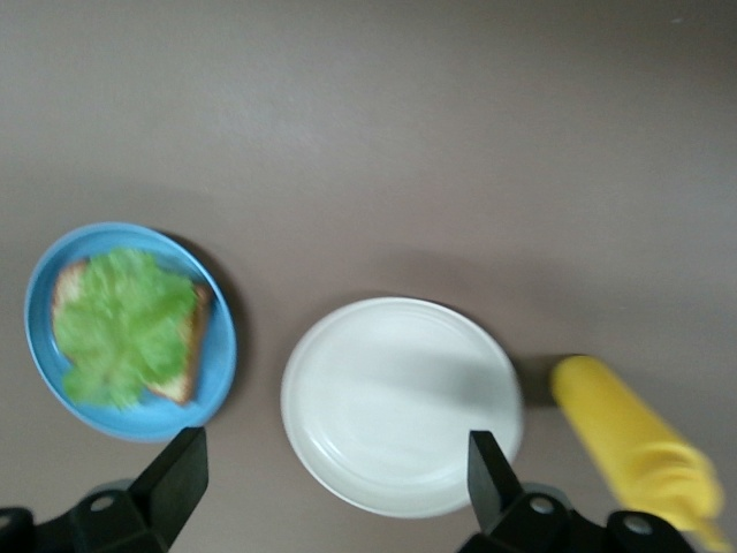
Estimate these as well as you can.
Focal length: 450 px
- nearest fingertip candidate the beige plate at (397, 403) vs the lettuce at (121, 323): the beige plate
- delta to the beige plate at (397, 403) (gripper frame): right: 3.6 cm, then down: 7.7 cm, then forward: 22.2 cm
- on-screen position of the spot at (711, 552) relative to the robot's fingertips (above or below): below
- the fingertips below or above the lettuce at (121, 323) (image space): below
